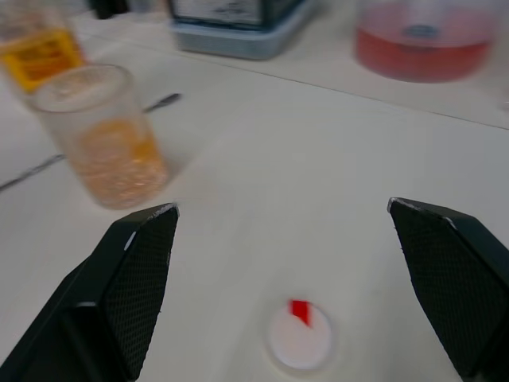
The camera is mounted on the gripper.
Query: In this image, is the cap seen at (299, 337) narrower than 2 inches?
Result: Yes
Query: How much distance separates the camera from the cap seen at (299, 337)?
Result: About 17.8 centimeters
